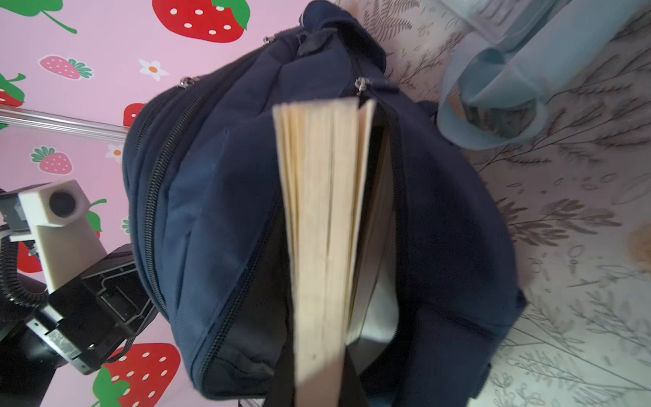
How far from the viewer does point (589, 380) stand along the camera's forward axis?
151mm

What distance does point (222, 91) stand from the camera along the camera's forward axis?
0.173m

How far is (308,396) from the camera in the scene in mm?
66

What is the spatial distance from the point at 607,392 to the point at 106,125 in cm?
107.3

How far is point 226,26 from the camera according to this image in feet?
1.743

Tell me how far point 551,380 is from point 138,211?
0.279m

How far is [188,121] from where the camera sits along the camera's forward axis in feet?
0.513

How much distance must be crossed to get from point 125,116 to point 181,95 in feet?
2.544

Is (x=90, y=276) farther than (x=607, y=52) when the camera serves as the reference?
Yes

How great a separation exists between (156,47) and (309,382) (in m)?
0.730

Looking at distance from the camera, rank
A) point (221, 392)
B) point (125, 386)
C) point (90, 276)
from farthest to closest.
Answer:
point (125, 386)
point (90, 276)
point (221, 392)

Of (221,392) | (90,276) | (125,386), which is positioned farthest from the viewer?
(125,386)

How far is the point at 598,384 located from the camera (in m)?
0.148

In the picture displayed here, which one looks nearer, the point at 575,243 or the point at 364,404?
the point at 364,404

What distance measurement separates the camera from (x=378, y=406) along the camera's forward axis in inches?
5.60

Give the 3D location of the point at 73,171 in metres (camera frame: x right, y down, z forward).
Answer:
(-0.726, -0.086, 0.698)

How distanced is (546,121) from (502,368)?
16.2 centimetres

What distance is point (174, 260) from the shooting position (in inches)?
5.46

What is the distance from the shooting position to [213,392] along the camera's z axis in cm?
13.9

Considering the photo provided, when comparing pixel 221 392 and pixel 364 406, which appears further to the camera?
pixel 221 392

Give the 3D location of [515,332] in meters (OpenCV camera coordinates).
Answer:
(0.131, 0.084, 0.182)

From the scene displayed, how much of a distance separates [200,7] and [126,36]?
187 mm

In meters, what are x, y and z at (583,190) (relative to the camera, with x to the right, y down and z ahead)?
(0.154, -0.008, 0.157)
